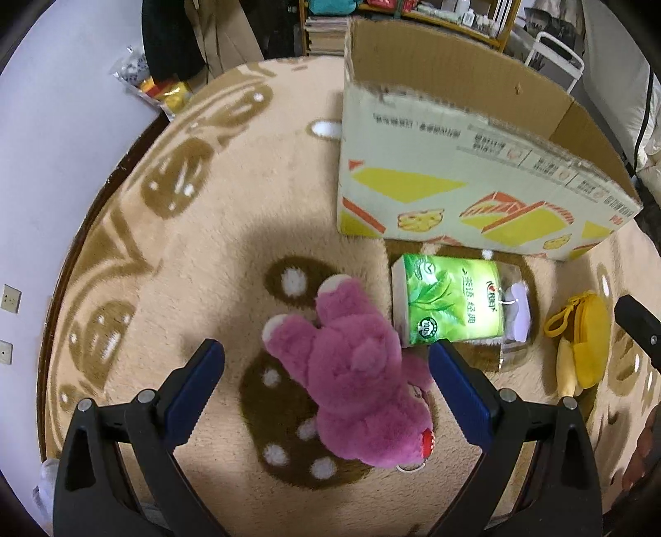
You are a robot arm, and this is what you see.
[INFO] the spot at (243, 374) camera depth: 15.0 cm
[INFO] the spot at (262, 327) rearward offset from the spot at (369, 428): 5.2 cm
[INFO] depth to the spot at (269, 57): 72.0 cm
[INFO] the spot at (217, 417) depth (from camera): 14.0 cm
[INFO] deeper of the spot at (357, 161) and the spot at (493, 121): the spot at (357, 161)
[INFO] Euclidean distance the spot at (493, 121) to the spot at (262, 327): 16.8 cm
